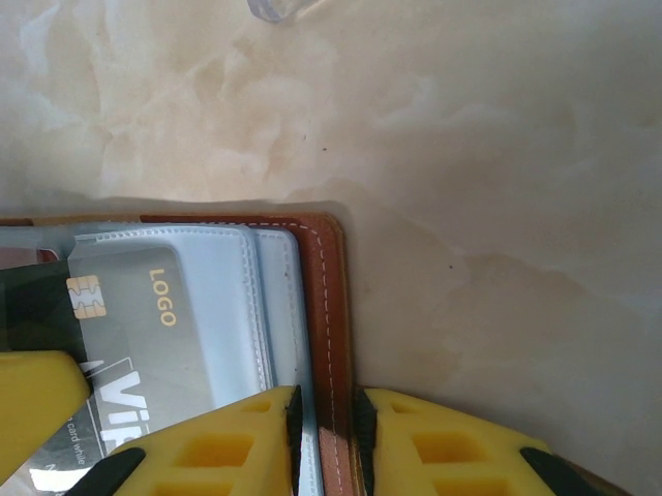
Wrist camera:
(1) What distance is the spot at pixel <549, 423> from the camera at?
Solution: 7.5 centimetres
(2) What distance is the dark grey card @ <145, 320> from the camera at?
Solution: 10.5 centimetres
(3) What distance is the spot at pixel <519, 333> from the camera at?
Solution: 7.3 centimetres
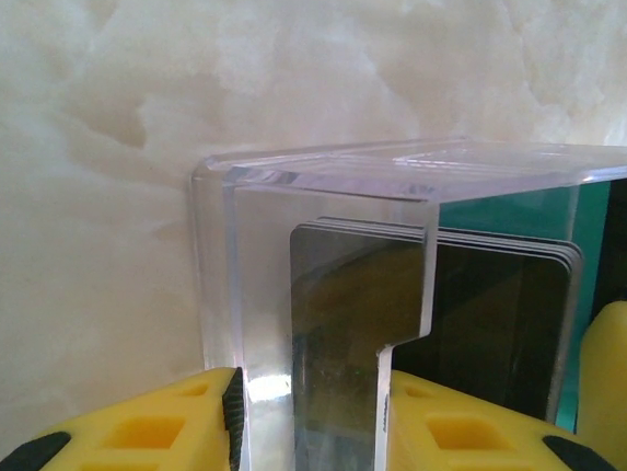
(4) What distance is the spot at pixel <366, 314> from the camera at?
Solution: 8.9 centimetres
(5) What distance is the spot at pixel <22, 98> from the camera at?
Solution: 6.6 centimetres
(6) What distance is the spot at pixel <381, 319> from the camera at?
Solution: 8.7 centimetres
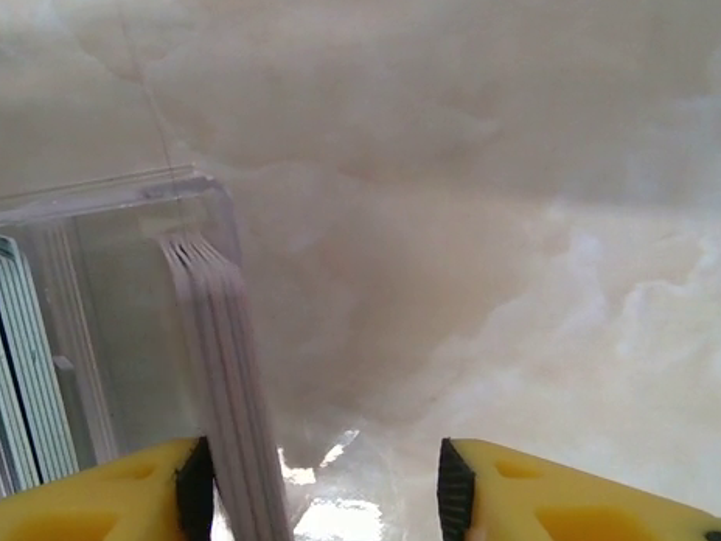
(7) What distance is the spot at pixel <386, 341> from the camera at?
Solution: 15.1 centimetres
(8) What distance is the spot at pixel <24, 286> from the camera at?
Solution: 11.4 centimetres
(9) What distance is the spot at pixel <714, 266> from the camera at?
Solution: 14.5 centimetres
